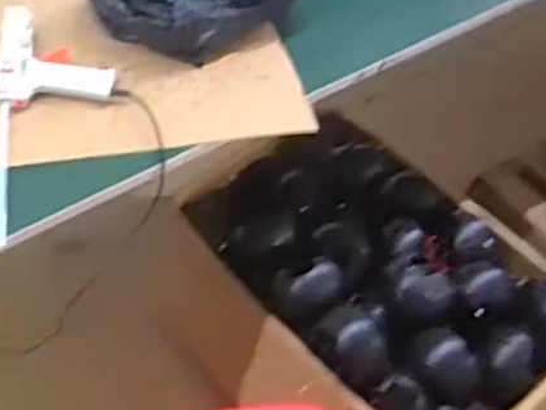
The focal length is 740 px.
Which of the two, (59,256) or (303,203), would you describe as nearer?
(59,256)

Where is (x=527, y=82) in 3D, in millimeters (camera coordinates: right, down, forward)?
(725, -360, 2320)

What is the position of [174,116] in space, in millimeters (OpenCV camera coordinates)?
(-134, -119, 982)

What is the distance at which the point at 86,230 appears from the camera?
50.89 inches

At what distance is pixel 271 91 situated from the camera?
1046 mm

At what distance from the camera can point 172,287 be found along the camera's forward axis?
4.405 ft

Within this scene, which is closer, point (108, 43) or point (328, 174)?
point (108, 43)

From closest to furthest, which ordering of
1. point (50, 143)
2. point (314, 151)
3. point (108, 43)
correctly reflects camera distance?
1. point (50, 143)
2. point (108, 43)
3. point (314, 151)

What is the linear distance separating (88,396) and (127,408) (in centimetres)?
8.6

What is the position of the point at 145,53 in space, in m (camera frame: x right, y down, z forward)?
(-0.185, -0.220, 1.053)

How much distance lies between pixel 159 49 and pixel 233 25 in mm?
119

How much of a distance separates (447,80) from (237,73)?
1.370m

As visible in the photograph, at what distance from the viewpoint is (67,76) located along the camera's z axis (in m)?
0.972

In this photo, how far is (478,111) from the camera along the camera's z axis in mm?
2346

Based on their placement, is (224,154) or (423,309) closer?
(423,309)

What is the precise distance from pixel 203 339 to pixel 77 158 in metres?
0.553

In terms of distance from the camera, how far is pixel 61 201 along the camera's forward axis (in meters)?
0.925

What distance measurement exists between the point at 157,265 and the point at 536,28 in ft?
4.820

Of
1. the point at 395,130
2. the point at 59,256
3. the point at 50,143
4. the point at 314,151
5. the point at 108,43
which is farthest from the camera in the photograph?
the point at 395,130

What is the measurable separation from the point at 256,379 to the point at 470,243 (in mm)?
471

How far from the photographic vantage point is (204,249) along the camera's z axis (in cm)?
134.4

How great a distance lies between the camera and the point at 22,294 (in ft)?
4.071

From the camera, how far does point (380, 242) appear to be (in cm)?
149.2
